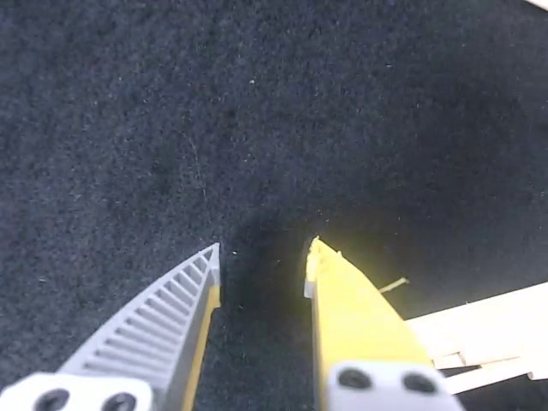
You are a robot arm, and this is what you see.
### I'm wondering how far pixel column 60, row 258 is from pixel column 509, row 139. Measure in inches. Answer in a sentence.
The distance separating pixel column 509, row 139 and pixel column 60, row 258 is roughly 6.7in.

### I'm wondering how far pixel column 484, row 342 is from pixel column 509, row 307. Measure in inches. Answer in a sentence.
The distance separating pixel column 509, row 307 and pixel column 484, row 342 is roughly 0.6in.

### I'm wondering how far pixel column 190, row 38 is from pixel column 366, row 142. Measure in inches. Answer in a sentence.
The distance separating pixel column 366, row 142 and pixel column 190, row 38 is roughly 2.9in.

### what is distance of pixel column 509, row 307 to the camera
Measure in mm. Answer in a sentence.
The depth of pixel column 509, row 307 is 146mm.

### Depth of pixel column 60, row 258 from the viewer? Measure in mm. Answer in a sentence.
In this image, the depth of pixel column 60, row 258 is roughly 138mm.

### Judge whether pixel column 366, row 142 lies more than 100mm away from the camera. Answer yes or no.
Yes.

